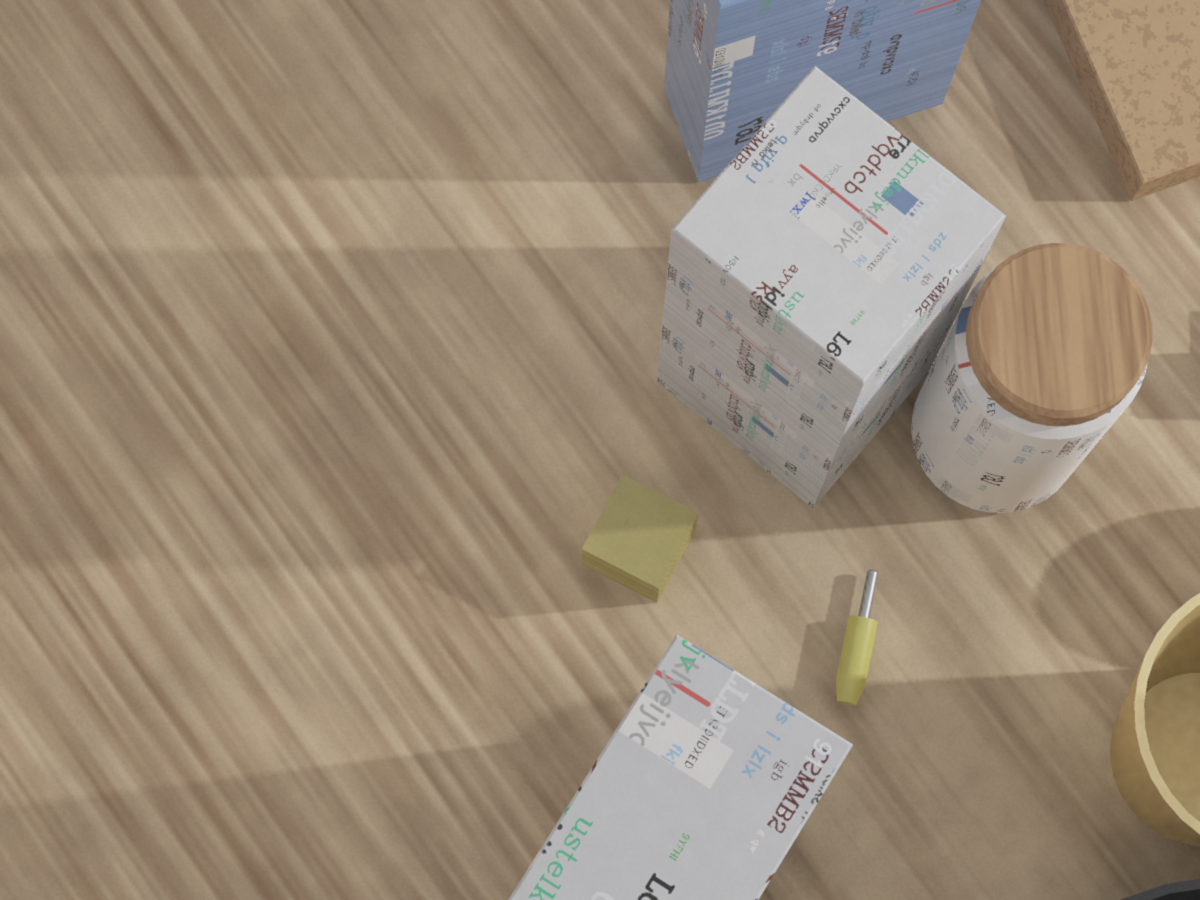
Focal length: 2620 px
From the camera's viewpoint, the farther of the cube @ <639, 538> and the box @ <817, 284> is the cube.
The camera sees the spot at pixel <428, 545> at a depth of thirty-seven inches.
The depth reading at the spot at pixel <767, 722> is twenty-eight inches.
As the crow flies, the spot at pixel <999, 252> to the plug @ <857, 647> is six inches.
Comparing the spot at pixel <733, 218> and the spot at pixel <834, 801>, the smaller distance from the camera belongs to the spot at pixel <733, 218>.
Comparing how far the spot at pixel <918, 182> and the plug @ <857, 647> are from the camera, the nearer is the spot at pixel <918, 182>.
